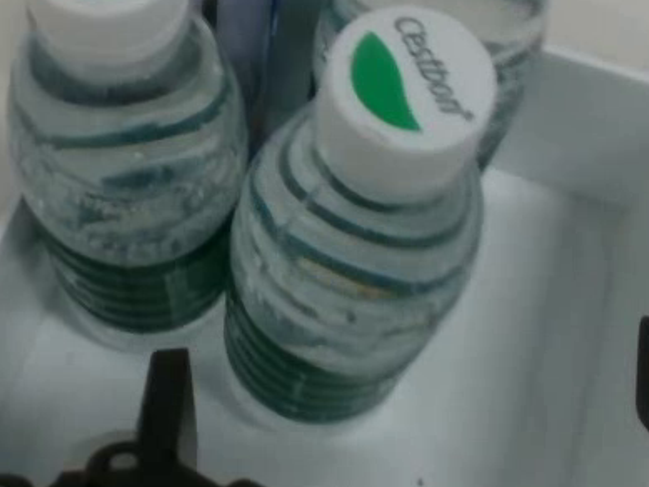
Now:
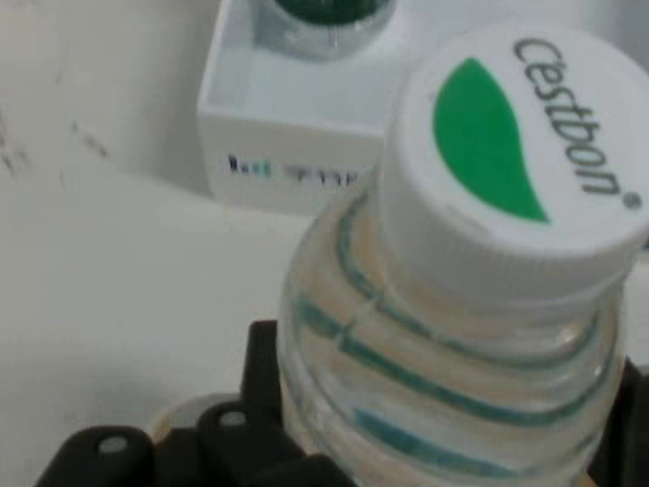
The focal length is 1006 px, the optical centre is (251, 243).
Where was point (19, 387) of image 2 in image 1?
out of view
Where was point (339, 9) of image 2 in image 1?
[140, 319]
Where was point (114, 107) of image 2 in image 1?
out of view
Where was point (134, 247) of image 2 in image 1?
out of view
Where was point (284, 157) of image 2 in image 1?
out of view
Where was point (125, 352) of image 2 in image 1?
out of view
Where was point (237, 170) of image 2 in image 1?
out of view
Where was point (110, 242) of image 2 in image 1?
out of view
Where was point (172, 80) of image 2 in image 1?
out of view
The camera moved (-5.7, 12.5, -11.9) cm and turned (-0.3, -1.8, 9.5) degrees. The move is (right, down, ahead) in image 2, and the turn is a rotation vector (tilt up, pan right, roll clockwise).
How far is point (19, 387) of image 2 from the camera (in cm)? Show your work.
Match in image 1: out of view, so can't triangulate
Depth ≈ 41.7 cm
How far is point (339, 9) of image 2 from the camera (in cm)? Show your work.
Match in image 1: (140, 319)
Lens distortion: small
Corrected for the turn = (140, 319) rotated by (0.3, 1.8, -9.5) degrees = (185, 328)
Shift in y = 328 - 9 = 319 px
Pixels from centre = 328 - 243 = 85 px
Depth = (focal length * move down - pixels from centre * move ahead) / shift = (1006 * 12.5 - 85 * (-11.9)) / 319 = (12575 - (-1011.5)) / 319 = 13586.5 / 319 = 42.6 cm
